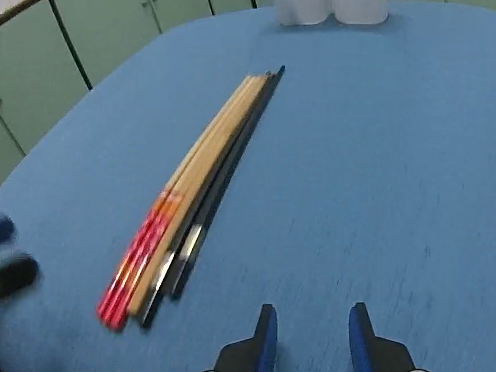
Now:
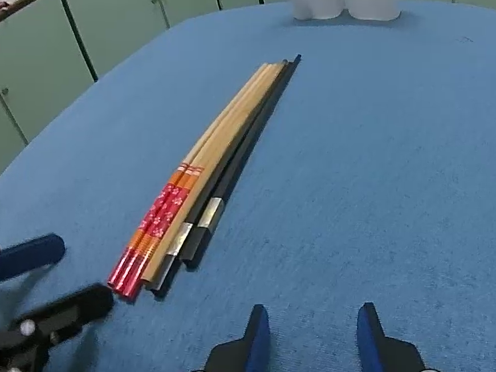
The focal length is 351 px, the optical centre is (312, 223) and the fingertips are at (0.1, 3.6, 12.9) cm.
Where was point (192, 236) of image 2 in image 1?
[174, 267]
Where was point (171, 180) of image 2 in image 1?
[154, 206]
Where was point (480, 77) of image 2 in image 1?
[466, 83]
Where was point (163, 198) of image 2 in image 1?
[146, 227]
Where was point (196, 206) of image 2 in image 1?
[179, 232]
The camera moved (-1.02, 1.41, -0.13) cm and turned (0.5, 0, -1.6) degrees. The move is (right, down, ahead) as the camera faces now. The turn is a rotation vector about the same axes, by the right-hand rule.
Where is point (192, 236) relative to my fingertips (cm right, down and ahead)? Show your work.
In image 1: (174, 267)
Lens distortion: small
Corrected for the turn = (174, 267) rotated by (-0.5, 0, 1.6) degrees = (173, 266)
Shift in y = 266 - 236 = 30 px
Pixels from centre = 266 - 223 = 43 px
Depth = (focal length * move down - pixels from centre * move ahead) / shift = (351 * 1.41 - 43 * (-0.13)) / 30 = (494.91 - (-5.59)) / 30 = 500.5 / 30 = 16.7 cm
Right of the camera ~ -6.0 cm
Down from the camera ~ 0.6 cm
From the fingertips = (right, down, depth) - fingertips = (-6.0, 0.6, 16.7) - (0.1, 3.6, 12.9) = (-6.1, -3.0, 3.8) cm
Would the fingertips close on that exact spot? no
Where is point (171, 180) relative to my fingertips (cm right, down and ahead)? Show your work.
In image 1: (154, 206)
Lens distortion: large, but it has little effect on this depth
Corrected for the turn = (154, 206) rotated by (-0.5, 0, 1.6) degrees = (155, 205)
Shift in y = 205 - 180 = 25 px
Pixels from centre = 205 - 223 = -18 px
Depth = (focal length * move down - pixels from centre * move ahead) / shift = (351 * 1.41 - (-18) * (-0.13)) / 25 = (494.91 - 2.34) / 25 = 492.57 / 25 = 19.7 cm
Right of the camera ~ -8.5 cm
Down from the camera ~ -2.6 cm
From the fingertips = (right, down, depth) - fingertips = (-8.5, -2.6, 19.7) - (0.1, 3.6, 12.9) = (-8.6, -6.2, 6.8) cm
Would the fingertips close on that exact spot? no
